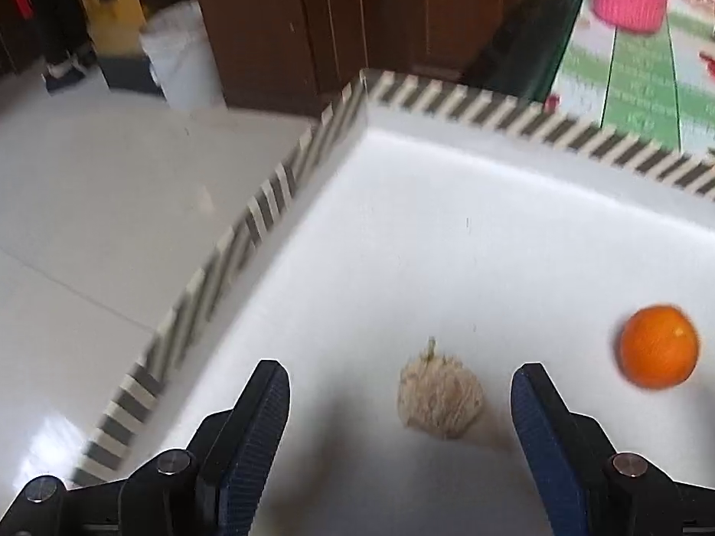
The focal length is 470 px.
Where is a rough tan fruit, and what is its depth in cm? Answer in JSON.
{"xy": [441, 398], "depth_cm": 15.6}
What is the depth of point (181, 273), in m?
1.19
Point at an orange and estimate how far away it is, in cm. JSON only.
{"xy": [659, 347], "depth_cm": 15.0}
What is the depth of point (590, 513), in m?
0.07
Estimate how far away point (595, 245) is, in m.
0.21
